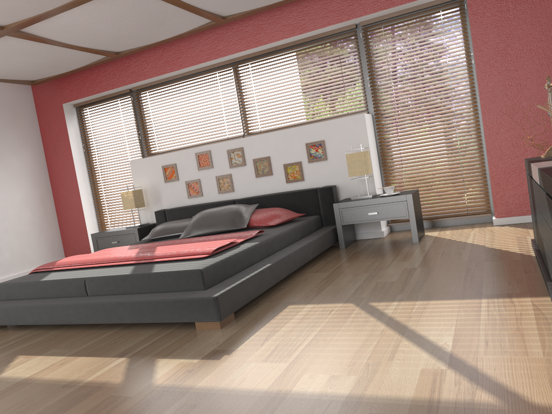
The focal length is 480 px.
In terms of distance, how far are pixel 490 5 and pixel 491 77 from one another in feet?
1.97

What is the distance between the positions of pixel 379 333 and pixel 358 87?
10.7 ft

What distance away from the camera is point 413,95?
4.59 metres

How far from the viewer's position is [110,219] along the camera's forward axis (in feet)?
20.9

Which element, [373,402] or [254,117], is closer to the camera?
[373,402]

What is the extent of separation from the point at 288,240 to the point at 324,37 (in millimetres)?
2289

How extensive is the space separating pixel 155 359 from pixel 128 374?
0.17 metres

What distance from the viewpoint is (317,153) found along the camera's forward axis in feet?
15.6

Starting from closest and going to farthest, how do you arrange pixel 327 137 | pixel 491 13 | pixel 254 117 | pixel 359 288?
pixel 359 288 → pixel 491 13 → pixel 327 137 → pixel 254 117

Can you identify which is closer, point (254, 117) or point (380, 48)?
point (380, 48)

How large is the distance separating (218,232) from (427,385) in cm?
296

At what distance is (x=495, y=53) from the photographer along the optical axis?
161 inches

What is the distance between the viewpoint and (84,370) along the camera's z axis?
230 cm

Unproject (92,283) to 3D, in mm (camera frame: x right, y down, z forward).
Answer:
(-1192, 495, 3105)

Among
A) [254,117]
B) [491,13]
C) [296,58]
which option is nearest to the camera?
[491,13]

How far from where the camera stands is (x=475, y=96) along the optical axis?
173 inches

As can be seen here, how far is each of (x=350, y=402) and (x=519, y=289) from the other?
134 cm

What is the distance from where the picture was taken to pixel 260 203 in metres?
4.90

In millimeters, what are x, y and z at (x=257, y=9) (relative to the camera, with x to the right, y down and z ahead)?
(-180, -1909, 4631)

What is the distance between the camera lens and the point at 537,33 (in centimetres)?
396

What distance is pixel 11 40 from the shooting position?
441cm

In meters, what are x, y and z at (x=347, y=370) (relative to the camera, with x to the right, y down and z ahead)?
(0.27, 0.62, 1.82)

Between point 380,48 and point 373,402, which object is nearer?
point 373,402
